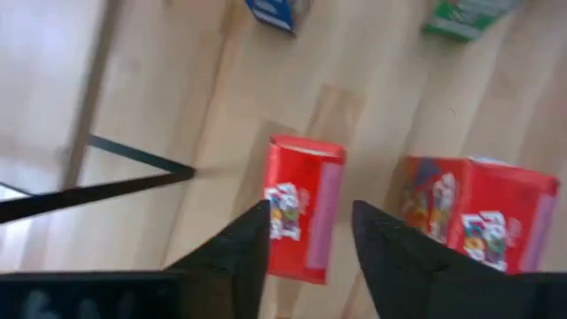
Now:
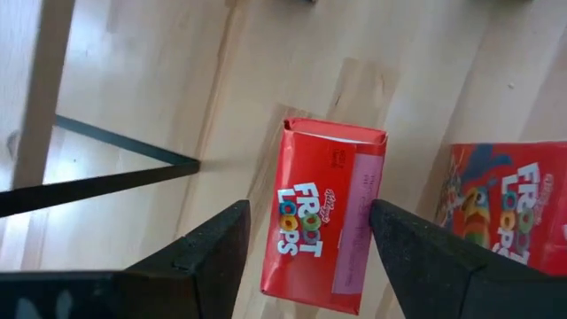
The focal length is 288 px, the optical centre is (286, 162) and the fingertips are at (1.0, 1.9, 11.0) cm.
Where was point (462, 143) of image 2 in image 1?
[415, 155]
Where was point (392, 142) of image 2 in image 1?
[358, 153]
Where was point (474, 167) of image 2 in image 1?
[420, 175]
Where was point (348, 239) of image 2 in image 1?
[318, 228]
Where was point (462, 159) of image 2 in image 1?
[414, 168]
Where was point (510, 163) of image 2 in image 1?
[439, 173]
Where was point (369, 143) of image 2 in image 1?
[332, 155]
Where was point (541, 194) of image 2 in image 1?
[453, 196]
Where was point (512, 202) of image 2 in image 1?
[438, 202]
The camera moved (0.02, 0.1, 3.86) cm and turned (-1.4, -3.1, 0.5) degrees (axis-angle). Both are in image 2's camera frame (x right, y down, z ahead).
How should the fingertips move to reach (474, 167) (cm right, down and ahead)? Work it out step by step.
Match in image 1: (420, 175)
Lens distortion: small
Without the rotation = (420, 175) rotated by (1.4, 3.1, -0.5) degrees = (439, 167)
Shift in x = 439 - 474 = -35 px
Pixels from centre = 439 - 286 = 153 px
Depth = (focal length * move right - pixels from centre * move ahead) / shift = (288 * 0.02 - 153 * 3.86) / (-35) = (5.76 - 590.58) / (-35) = -584.82 / (-35) = 16.7 cm
Right of the camera ~ 11.1 cm
Down from the camera ~ 0.3 cm
From the fingertips = (right, down, depth) - fingertips = (11.1, 0.3, 16.7) - (1.0, 1.9, 11.0) = (10.1, -1.6, 5.7) cm
Between the fingers? no
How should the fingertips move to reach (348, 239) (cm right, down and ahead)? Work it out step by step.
Match in image 1: (318, 228)
Lens distortion: small
Without the rotation = (318, 228) rotated by (1.4, 3.1, -0.5) degrees = (334, 221)
Shift in y = 221 - 239 = -18 px
Pixels from centre = 221 - 162 = 59 px
Depth = (focal length * move down - pixels from centre * move ahead) / shift = (288 * 0.1 - 59 * 3.86) / (-18) = (28.8 - 227.74) / (-18) = -198.94 / (-18) = 11.1 cm
Right of the camera = (x - centre x) * depth / focal length = (348 - 286) * 11.1 / 288 = 2.4 cm
Down from the camera = (y - centre y) * depth / focal length = (239 - 162) * 11.1 / 288 = 3.0 cm
From the fingertips = (right, down, depth) - fingertips = (2.4, 3.0, 11.1) - (1.0, 1.9, 11.0) = (1.4, 1.1, 0.1) cm
Between the fingers? maybe
